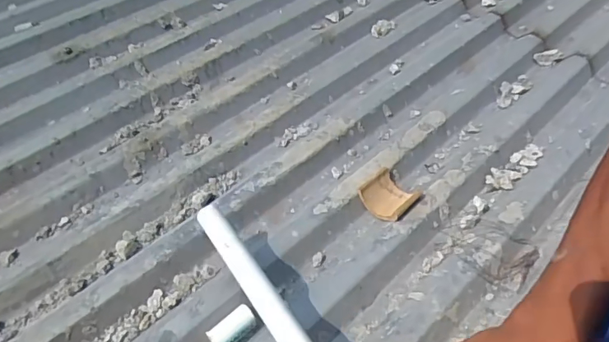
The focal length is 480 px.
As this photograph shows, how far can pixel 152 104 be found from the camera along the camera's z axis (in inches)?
27.96

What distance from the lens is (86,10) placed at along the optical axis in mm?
844

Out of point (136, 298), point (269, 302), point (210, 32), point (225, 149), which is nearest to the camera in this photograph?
point (269, 302)

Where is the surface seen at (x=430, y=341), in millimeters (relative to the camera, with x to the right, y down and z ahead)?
(128, 175, 492)

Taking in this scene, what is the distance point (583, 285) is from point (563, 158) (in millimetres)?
359

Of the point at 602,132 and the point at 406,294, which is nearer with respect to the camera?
the point at 406,294

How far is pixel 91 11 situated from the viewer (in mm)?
843

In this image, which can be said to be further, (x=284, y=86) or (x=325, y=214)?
(x=284, y=86)

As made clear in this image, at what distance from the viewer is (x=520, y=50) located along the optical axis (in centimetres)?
82.1

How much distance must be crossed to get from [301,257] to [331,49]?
39.3cm

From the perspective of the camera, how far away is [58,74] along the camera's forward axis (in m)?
0.76

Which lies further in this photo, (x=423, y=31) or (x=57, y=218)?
(x=423, y=31)

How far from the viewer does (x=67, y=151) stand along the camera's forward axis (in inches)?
25.82

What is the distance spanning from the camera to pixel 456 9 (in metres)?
0.89

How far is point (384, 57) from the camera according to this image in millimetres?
792

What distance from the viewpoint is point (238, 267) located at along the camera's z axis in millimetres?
470

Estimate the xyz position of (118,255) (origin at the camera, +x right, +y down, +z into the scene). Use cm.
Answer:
(-21.2, 9.6, 54.8)

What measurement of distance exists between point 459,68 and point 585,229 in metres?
0.47

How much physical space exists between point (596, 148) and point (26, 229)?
0.74 m

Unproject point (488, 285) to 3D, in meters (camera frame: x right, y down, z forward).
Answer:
(0.208, 0.130, 0.543)

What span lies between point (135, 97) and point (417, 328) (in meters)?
0.50

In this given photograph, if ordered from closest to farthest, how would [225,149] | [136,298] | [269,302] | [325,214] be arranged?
[269,302], [136,298], [325,214], [225,149]

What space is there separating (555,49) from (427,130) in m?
0.32
